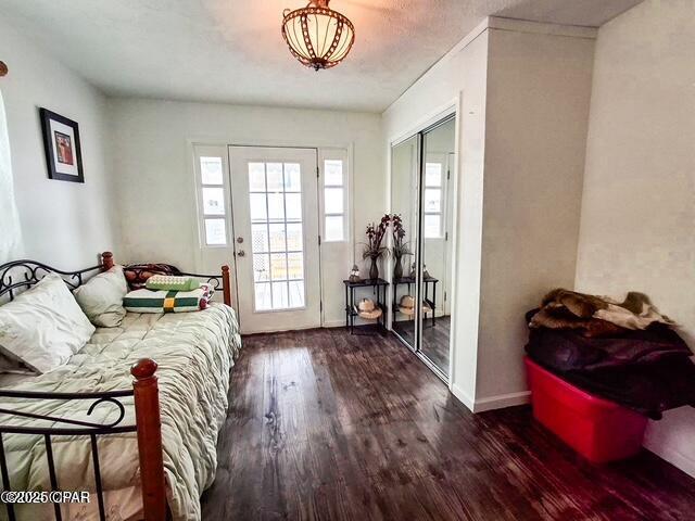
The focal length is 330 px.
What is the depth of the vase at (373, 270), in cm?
364.1
